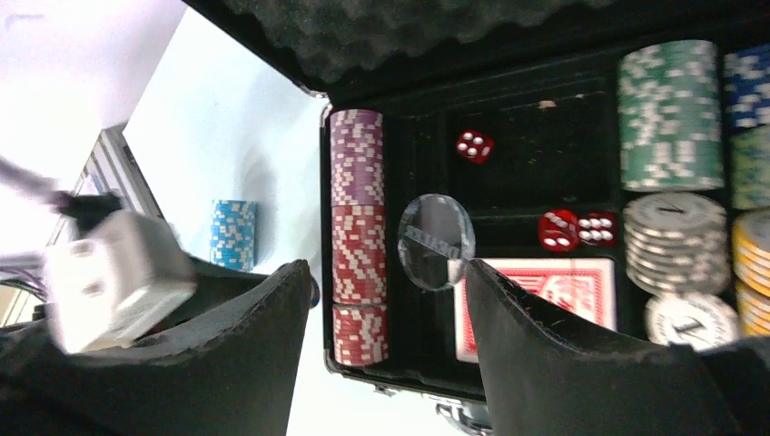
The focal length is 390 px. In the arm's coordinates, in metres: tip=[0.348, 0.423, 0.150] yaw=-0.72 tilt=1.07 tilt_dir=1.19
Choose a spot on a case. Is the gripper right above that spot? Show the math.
Case: pixel (468, 85)
Going straight down, the gripper lands at: (491, 258)
Error right in the image: about 0.001 m
Error up in the image: about 0.106 m
Image right, in the arm's axes = (cos(yaw), sin(yaw)) = (cos(-0.72), sin(-0.72)) = (0.752, -0.659)
Image up, in the arm's axes = (-sin(yaw), cos(yaw)) = (0.659, 0.752)
Move = error right * image right + error up * image up = 0.001 * (0.752, -0.659) + 0.106 * (0.659, 0.752) = (0.071, 0.079) m
New position = tip + move = (0.348, 0.423) + (0.071, 0.079) = (0.419, 0.502) m
Length of the move = sqrt(0.071^2 + 0.079^2) = 0.106 m
Lined up (within 0.02 m)? 0.106 >= 0.02, so no
